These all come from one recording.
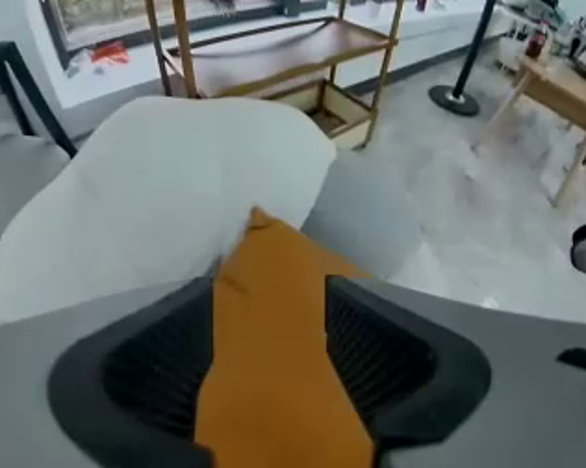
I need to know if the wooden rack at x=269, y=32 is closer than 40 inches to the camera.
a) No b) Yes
b
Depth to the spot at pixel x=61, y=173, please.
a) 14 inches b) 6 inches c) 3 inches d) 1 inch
a
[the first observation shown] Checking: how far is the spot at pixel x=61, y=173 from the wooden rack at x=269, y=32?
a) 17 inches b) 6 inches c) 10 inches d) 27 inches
d
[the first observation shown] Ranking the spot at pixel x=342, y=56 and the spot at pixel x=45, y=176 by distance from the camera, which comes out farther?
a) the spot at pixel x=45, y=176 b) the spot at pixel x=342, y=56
b
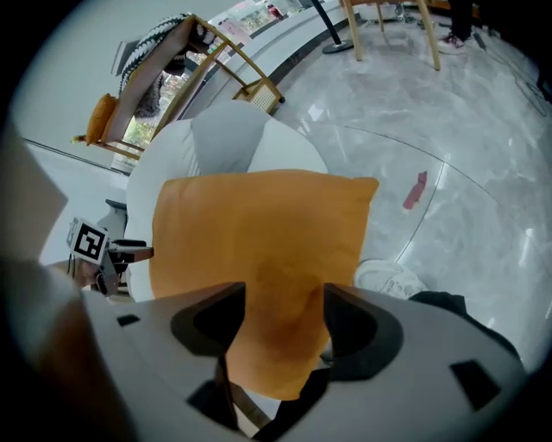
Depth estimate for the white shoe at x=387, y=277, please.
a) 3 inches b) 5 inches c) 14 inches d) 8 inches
d
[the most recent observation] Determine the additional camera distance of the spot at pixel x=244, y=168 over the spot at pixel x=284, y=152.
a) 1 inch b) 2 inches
b
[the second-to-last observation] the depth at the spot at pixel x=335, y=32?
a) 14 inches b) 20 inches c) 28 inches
c
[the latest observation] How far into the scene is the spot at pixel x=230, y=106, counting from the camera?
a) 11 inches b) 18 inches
a
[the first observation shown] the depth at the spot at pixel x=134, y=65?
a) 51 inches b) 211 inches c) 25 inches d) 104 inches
c
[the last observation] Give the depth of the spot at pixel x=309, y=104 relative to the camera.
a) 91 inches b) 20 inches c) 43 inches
b
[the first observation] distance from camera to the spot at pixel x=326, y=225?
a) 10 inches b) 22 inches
b
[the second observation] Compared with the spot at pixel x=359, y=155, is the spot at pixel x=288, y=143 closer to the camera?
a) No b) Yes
b
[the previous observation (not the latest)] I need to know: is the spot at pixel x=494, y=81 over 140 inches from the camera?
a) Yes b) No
b
